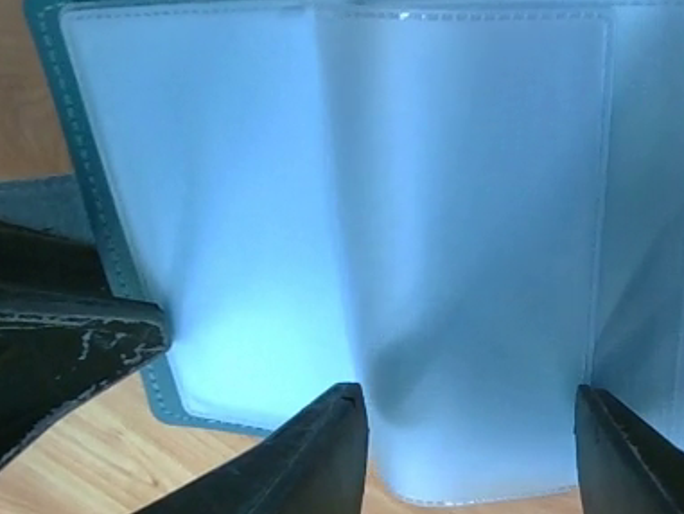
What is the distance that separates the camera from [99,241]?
0.183 metres

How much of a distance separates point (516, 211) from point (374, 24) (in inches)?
1.52

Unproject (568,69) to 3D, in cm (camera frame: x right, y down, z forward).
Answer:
(3.6, -3.0, 12.2)

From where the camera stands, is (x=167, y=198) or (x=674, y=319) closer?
(x=674, y=319)

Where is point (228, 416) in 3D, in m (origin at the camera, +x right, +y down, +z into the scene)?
(-0.026, 0.038, 0.191)

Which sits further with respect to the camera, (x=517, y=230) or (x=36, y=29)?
(x=36, y=29)

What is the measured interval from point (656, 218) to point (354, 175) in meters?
0.054

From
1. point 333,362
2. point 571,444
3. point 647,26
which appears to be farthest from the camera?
point 333,362

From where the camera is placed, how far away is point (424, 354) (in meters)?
0.144

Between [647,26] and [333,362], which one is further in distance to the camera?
[333,362]

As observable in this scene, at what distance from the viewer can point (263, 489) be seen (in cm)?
9.3

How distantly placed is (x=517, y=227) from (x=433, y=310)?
0.072 feet

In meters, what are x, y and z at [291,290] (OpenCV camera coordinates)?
(-0.010, 0.007, 0.165)

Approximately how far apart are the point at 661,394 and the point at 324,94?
8.3cm

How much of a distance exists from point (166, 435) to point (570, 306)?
0.422 feet

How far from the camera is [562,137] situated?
126 mm

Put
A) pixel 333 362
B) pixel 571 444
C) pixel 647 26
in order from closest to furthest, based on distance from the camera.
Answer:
pixel 647 26
pixel 571 444
pixel 333 362

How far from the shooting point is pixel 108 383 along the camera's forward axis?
0.591ft

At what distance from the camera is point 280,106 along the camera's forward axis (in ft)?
0.490

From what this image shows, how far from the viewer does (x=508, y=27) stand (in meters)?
0.123

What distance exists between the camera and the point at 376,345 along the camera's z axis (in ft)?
0.492

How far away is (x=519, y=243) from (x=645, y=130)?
0.094 ft

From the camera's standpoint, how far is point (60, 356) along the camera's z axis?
0.555 ft
